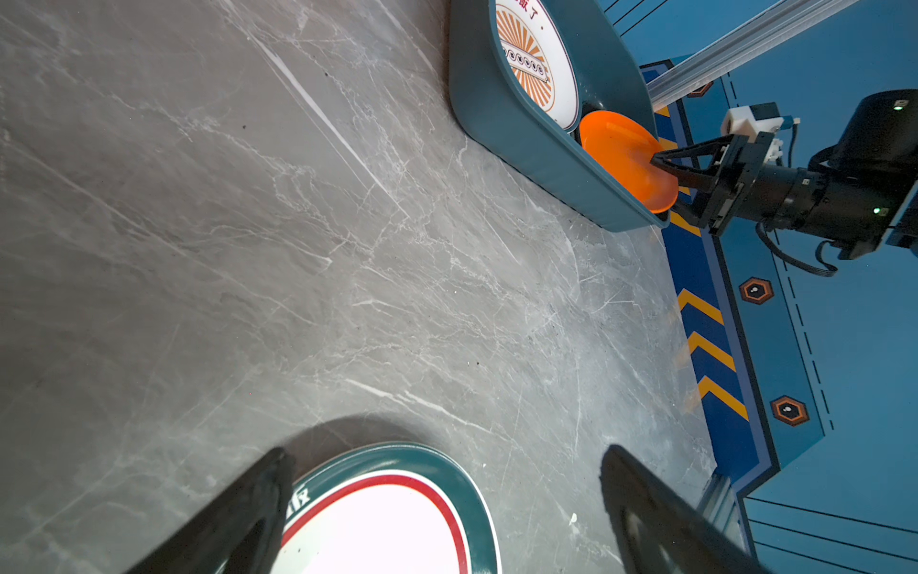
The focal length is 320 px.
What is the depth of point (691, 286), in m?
0.657
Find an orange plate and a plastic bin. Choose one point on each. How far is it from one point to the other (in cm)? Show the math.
Orange plate: at (619, 144), depth: about 43.3 cm
Plastic bin: at (498, 114), depth: about 25.8 cm
Difference in the image plane: about 19.7 cm
Depth difference = 43.3 - 25.8 = 17.5 cm
Distance = sqrt(difference in the image plane^2 + depth difference^2) = sqrt(19.7^2 + 17.5^2) = 26.4 cm
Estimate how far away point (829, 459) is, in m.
0.523
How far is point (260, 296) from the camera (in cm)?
16.6
